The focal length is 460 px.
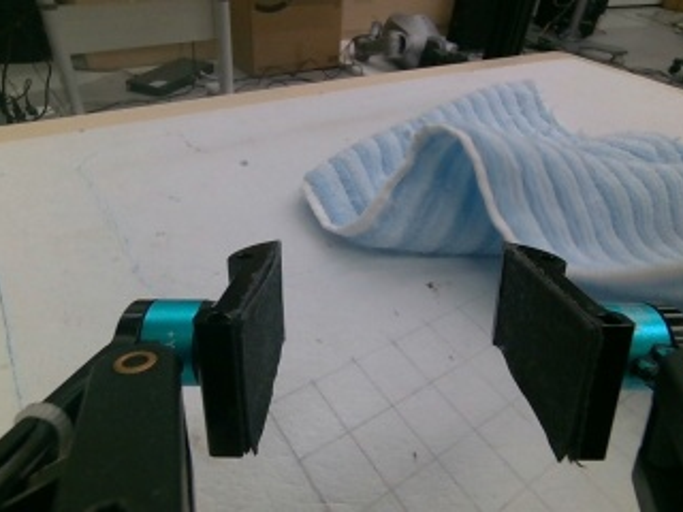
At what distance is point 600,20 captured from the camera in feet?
12.242

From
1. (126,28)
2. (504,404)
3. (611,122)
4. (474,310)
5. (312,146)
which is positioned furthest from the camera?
(126,28)

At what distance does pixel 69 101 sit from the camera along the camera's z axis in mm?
1606

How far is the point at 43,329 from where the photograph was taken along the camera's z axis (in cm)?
18.8

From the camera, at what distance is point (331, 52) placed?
2479 millimetres

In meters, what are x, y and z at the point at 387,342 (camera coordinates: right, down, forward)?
(0.019, 0.037, 0.196)

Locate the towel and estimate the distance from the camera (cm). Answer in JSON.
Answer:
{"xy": [585, 193], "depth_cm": 23.9}

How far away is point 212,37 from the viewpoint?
6.065 ft

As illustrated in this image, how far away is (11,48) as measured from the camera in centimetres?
199.7

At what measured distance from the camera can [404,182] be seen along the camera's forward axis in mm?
229

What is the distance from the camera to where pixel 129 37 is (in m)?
1.678

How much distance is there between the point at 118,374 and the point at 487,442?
0.141 m

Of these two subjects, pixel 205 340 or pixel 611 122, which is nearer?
pixel 205 340

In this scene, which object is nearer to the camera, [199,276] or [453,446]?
[453,446]

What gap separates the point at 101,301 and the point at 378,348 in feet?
0.401

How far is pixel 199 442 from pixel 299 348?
53mm

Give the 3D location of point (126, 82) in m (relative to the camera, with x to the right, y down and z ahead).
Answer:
(-0.973, -0.789, 2.099)

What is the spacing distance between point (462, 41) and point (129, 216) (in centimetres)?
293.7
